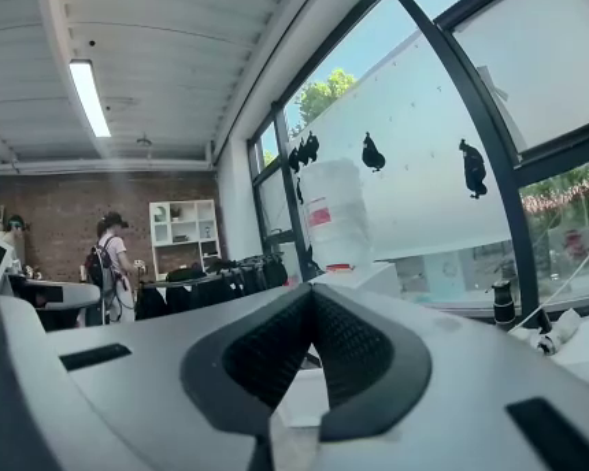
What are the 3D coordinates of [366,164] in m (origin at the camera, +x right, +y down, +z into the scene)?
(0.491, -0.470, 1.293)

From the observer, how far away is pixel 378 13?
0.843 m

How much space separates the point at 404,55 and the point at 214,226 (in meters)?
3.541

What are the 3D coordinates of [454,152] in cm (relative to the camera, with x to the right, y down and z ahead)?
(80.0, -38.0, 80.2)

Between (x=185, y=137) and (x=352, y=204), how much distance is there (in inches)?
138.31

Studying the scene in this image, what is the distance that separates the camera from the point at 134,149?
303.3 cm

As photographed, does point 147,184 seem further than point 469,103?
Yes

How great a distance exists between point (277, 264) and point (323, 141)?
3.740 feet

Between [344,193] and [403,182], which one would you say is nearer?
[344,193]

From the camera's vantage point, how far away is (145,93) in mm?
1871

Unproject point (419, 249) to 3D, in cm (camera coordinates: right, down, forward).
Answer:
(72.0, 10.8, 109.6)

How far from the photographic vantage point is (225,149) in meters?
3.198

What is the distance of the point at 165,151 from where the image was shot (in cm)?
327.3

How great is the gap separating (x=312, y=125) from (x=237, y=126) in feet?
4.622

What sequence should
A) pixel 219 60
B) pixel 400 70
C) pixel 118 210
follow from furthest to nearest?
pixel 118 210, pixel 219 60, pixel 400 70

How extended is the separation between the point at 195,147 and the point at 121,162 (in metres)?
1.370

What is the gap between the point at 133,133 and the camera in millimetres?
2603

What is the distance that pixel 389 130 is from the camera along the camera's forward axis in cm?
108.0

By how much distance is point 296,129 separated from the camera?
196.6 centimetres

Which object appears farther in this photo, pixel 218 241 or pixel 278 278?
pixel 218 241

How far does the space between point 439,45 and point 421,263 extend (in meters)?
1.221

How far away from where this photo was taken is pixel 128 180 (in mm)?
3074

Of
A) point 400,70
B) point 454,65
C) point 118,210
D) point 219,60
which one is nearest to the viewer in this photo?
point 454,65
